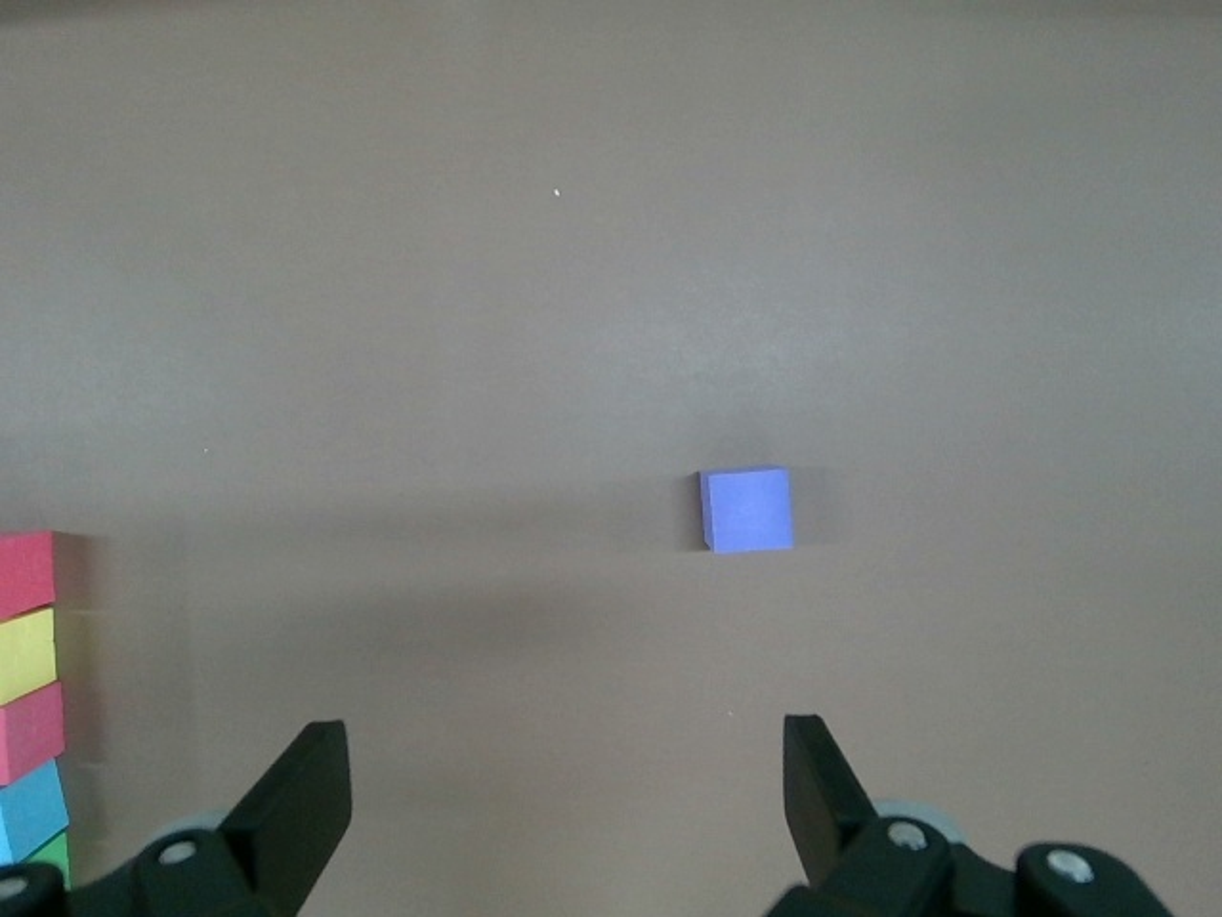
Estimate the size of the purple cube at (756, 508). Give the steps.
Actual size ≈ 6.4 cm
Edges: (704, 513), (790, 506)
Size in the image = √((790 - 704)² + (513 - 506)²) = 86 px
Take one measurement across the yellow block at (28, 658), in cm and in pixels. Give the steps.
Actual size ≈ 6.2 cm
Edges: (28, 614), (28, 692)
Size in the image = 692 - 614 = 78 px
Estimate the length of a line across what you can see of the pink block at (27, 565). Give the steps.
Actual size ≈ 6.1 cm
Edges: (27, 533), (27, 610)
Size in the image = 610 - 533 = 77 px
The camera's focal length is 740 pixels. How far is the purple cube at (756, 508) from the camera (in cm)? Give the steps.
Distance from the camera = focal length · actual size / size in the image = 740 · 6.4 / 86 = 55.1 cm
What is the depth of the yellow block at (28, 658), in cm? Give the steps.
Distance from the camera = focal length · actual size / size in the image = 740 · 6.2 / 78 = 58.8 cm
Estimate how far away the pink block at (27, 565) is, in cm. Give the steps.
Distance from the camera = focal length · actual size / size in the image = 740 · 6.1 / 77 = 58.6 cm
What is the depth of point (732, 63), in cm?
59.3
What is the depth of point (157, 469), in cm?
60.5
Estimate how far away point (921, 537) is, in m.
0.61
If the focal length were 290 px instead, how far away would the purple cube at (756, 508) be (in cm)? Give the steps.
Distance from the camera = focal length · actual size / size in the image = 290 · 6.4 / 86 = 21.6 cm
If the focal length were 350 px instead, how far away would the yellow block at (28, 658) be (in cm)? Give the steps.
Distance from the camera = focal length · actual size / size in the image = 350 · 6.2 / 78 = 27.8 cm
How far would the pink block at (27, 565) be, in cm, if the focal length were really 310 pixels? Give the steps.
Distance from the camera = focal length · actual size / size in the image = 310 · 6.1 / 77 = 24.6 cm
